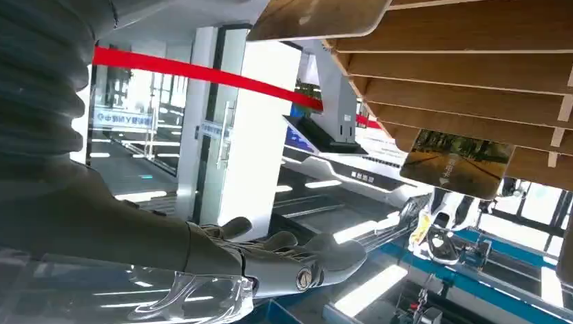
[request] is the camera less than 10 cm away from the card at <456, 164>
Reply YES or NO.
[reply] NO
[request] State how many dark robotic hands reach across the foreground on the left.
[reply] One
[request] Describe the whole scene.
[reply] A dark robotic hand with a ribbed sleeve reaches in from the left of a bright indoor space with glass doors and white pillars. Wooden slats fill the upper right, with rounded picture cards near them. A red band crosses the upper part of the view, and blue-edged equipment and clutter appear at the lower right.
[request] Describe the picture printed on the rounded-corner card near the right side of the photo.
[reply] A road lined with golden-brown trees
[request] Pick the nearer of the surface at <479, 175> and the surface at <513, 105>.
[reply] the surface at <513, 105>
[request] Distance of the surface at <451, 166> from the lens? (Unit: centimetres)
[reply] 18.1 cm
